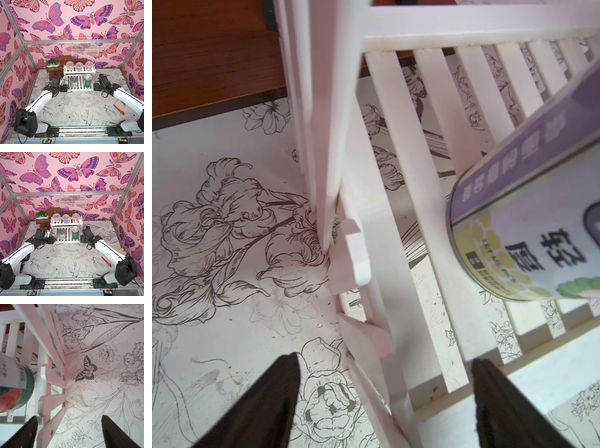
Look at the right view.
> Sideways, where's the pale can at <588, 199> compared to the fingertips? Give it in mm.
right 52
